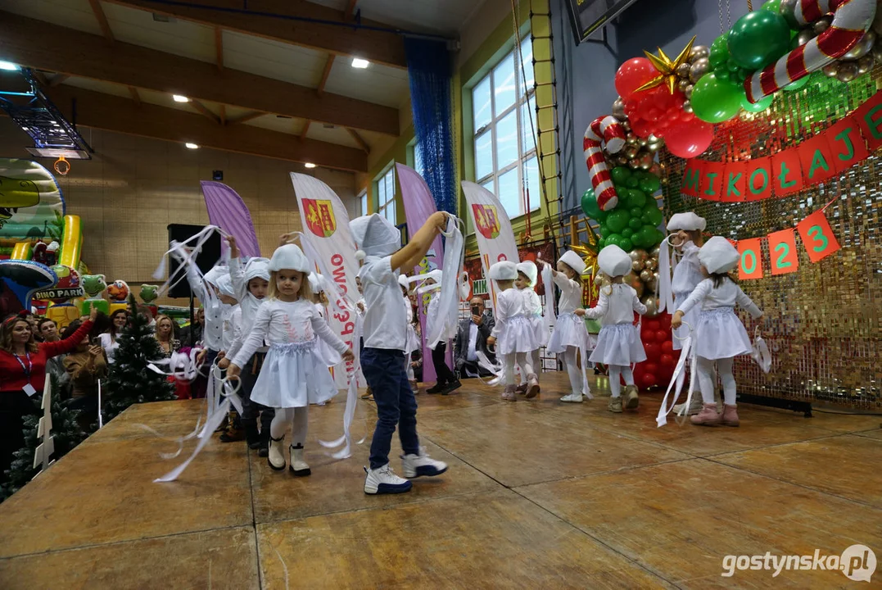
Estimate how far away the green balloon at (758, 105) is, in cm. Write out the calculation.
Endpoints: (740, 102), (771, 104)
Actual span ≈ 25.2 cm
Span in the image = √((771 - 740)² + (104 - 102)²) = 31 px
Focal length ≈ 540 px
Distance = focal length · actual span / span in the image = 540 · 25.2 / 31 = 439.0 cm
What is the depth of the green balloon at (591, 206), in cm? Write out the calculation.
Endpoints: (585, 191), (597, 220)
Actual span ≈ 35.6 cm
Span in the image = √((597 - 585)² + (220 - 191)²) = 31 px
Distance = focal length · actual span / span in the image = 540 · 35.6 / 31 = 620.1 cm
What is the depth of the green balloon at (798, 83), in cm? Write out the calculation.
Endpoints: (783, 90), (810, 77)
Actual span ≈ 24.7 cm
Span in the image = √((810 - 783)² + (90 - 77)²) = 30 px
Distance = focal length · actual span / span in the image = 540 · 24.7 / 30 = 444.6 cm
